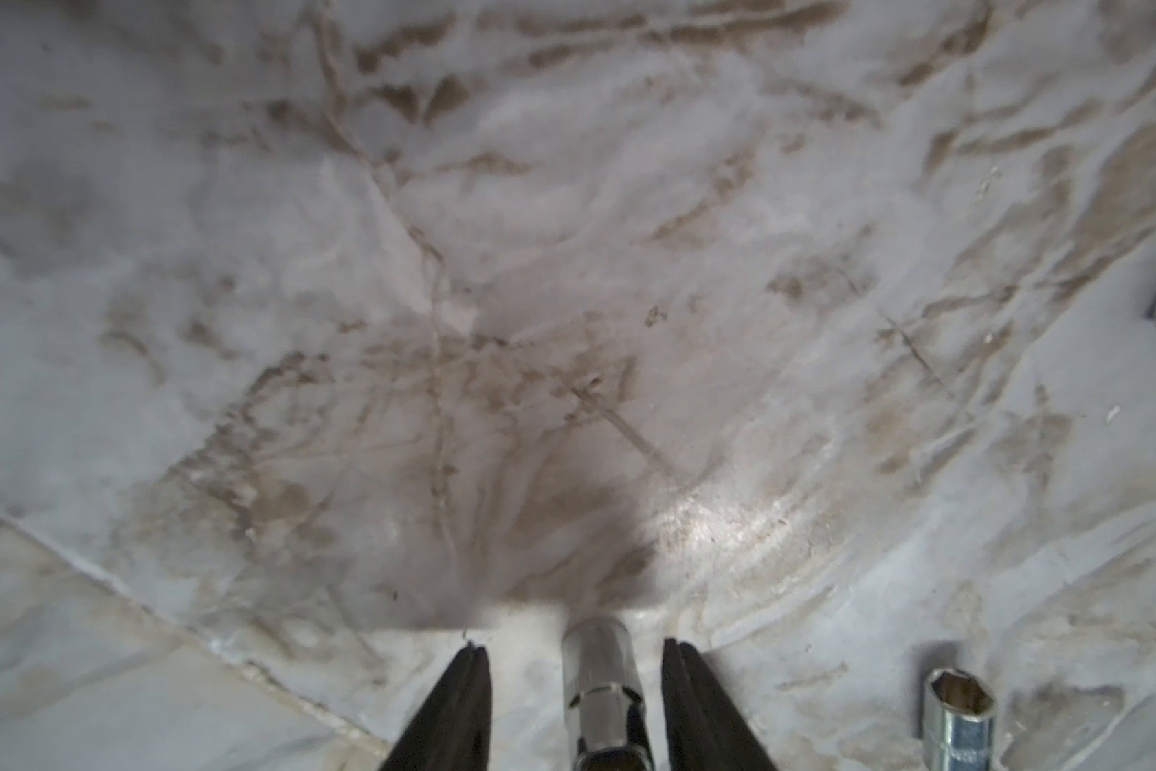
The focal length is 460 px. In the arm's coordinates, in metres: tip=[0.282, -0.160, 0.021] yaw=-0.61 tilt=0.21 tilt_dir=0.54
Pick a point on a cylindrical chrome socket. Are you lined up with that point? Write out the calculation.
Cylindrical chrome socket: pixel (605, 707)
Going straight down, the gripper lands at: (580, 668)
Offset right in the image ≈ 0.004 m
Offset up in the image ≈ -0.001 m
Image right, in the arm's axes = (cos(yaw), sin(yaw)) = (cos(-0.61), sin(-0.61)) = (0.820, -0.573)
Image up, in the arm's axes = (-sin(yaw), cos(yaw)) = (0.573, 0.820)
Move = offset right × image right + offset up × image up = 0.004 × (0.820, -0.573) + (-0.001) × (0.573, 0.820) = (0.003, -0.003) m
New position = tip + move = (0.282, -0.160) + (0.003, -0.003) = (0.285, -0.163) m
Length of the move = √(0.003² + (-0.003)²) = 0.004 m
Lined up (within 0.02 m)? 0.004 < 0.02, so yes
